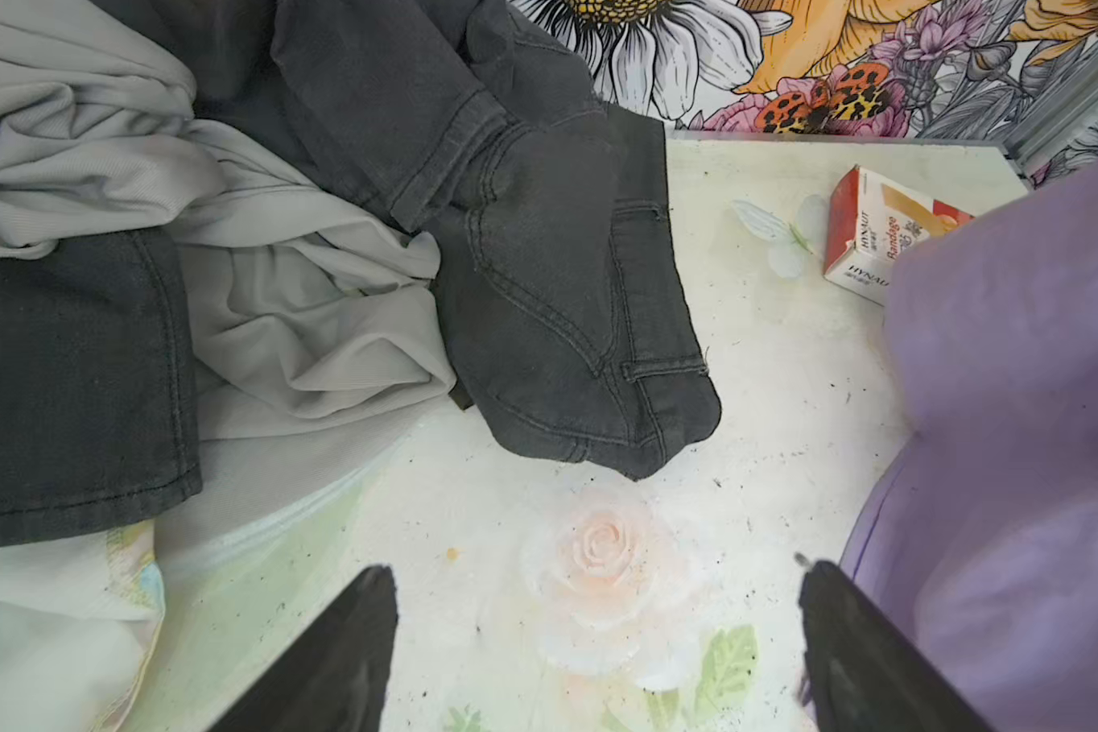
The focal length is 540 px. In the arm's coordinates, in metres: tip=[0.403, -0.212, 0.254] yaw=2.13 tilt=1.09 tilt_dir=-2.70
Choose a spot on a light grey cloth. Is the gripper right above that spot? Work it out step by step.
Light grey cloth: at (28, 134)
Spot straight below the gripper: (497, 666)
Offset right in the image ≈ -0.224 m
Offset up in the image ≈ 0.172 m
Image right, in the arm's axes = (cos(yaw), sin(yaw)) = (cos(2.13), sin(2.13)) = (-0.531, 0.848)
Image up, in the arm's axes = (-sin(yaw), cos(yaw)) = (-0.848, -0.531)
Move = offset right * image right + offset up * image up = -0.224 * (-0.531, 0.848) + 0.172 * (-0.848, -0.531) = (-0.027, -0.281) m
New position = tip + move = (0.403, -0.212) + (-0.027, -0.281) = (0.376, -0.493) m
Length of the move = sqrt((-0.027)^2 + (-0.281)^2) = 0.282 m
Lined up (within 0.02 m)? 0.282 >= 0.02, so no
